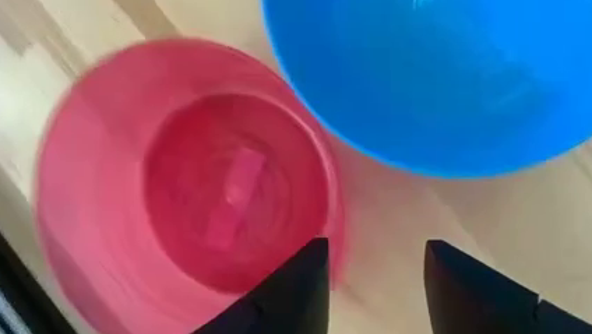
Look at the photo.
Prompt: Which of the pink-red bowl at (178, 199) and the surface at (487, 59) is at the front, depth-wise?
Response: The surface at (487, 59)

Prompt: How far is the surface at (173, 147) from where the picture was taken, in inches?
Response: Around 8.6in

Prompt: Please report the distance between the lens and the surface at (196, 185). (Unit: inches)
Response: Around 8.6in

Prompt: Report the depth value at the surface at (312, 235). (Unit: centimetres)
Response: Around 20.4cm

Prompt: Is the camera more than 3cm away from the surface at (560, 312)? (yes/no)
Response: Yes

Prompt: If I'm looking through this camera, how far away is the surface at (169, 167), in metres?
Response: Around 0.220m

